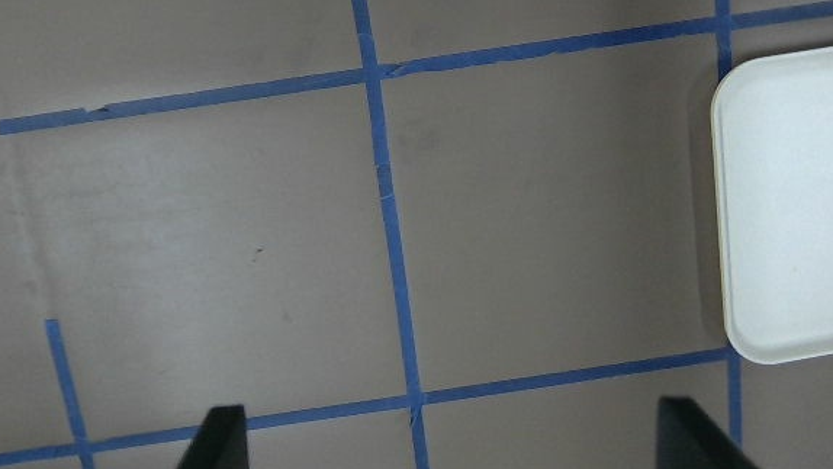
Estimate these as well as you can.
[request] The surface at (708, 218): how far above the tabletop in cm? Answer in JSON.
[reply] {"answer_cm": 0.0}
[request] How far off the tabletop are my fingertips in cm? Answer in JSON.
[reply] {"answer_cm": 30.7}
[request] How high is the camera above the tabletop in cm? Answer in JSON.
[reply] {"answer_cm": 45.2}
